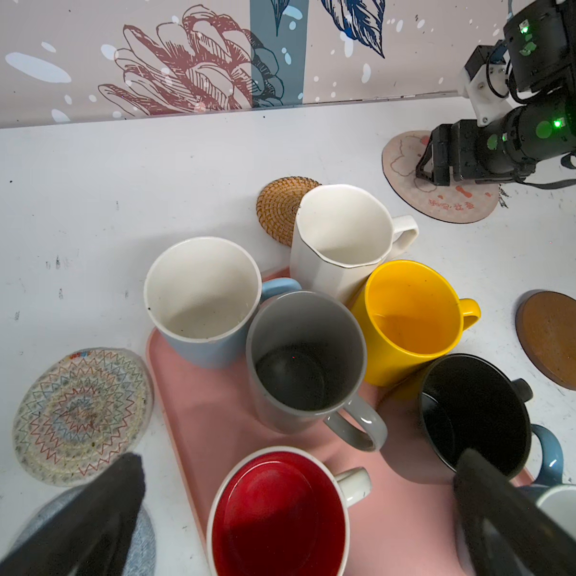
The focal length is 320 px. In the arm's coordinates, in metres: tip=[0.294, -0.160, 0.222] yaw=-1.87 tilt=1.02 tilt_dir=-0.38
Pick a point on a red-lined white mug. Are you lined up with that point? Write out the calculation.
Red-lined white mug: at (277, 529)
Where the gripper would land if it went straight down: (262, 486)
Offset right in the picture: about 0.013 m
Offset up in the picture: about -0.026 m
Picture right, in the arm's axes = (cos(yaw), sin(yaw)) = (cos(-1.87), sin(-1.87)) = (-0.295, -0.956)
Picture up, in the arm's axes = (-sin(yaw), cos(yaw)) = (0.956, -0.295)
Move = offset right * picture right + offset up * picture up = 0.013 * (-0.295, -0.956) + (-0.026) * (0.956, -0.295) = (-0.029, -0.005) m
New position = tip + move = (0.294, -0.160) + (-0.029, -0.005) = (0.265, -0.165) m
Distance to move = sqrt((-0.029)^2 + (-0.005)^2) = 0.029 m
Lined up (within 0.02 m)? 0.029 >= 0.02, so no
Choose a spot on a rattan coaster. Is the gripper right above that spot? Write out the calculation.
Rattan coaster: at (281, 197)
Where the gripper would land if it went straight down: (262, 486)
Offset right in the picture: about 0.011 m
Offset up in the picture: about 0.302 m
Picture right, in the arm's axes = (cos(yaw), sin(yaw)) = (cos(-1.87), sin(-1.87)) = (-0.295, -0.956)
Picture up, in the arm's axes = (-sin(yaw), cos(yaw)) = (0.956, -0.295)
Move = offset right * picture right + offset up * picture up = 0.011 * (-0.295, -0.956) + 0.302 * (0.956, -0.295) = (0.285, -0.100) m
New position = tip + move = (0.294, -0.160) + (0.285, -0.100) = (0.579, -0.260) m
Distance to move = sqrt(0.285^2 + (-0.100)^2) = 0.302 m
Lined up (within 0.02 m)? 0.302 >= 0.02, so no
